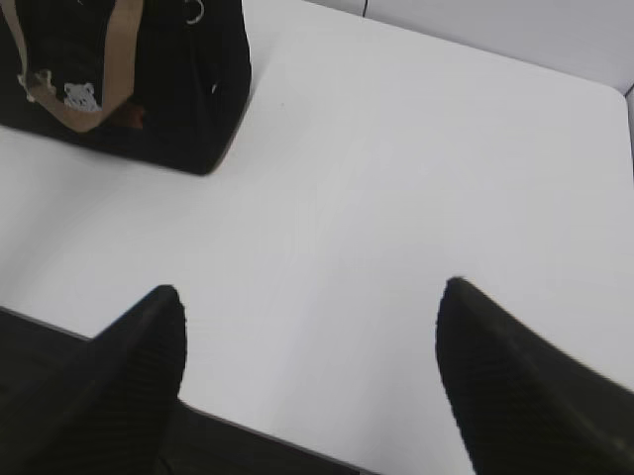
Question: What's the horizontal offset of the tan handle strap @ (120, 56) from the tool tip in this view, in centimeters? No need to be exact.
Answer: Left: 16 cm

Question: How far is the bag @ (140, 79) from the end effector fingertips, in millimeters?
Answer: 395 mm

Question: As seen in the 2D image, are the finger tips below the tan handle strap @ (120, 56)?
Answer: Yes

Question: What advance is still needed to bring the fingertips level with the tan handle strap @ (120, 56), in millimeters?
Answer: 349 mm

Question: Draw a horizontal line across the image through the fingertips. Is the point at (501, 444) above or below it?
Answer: Below

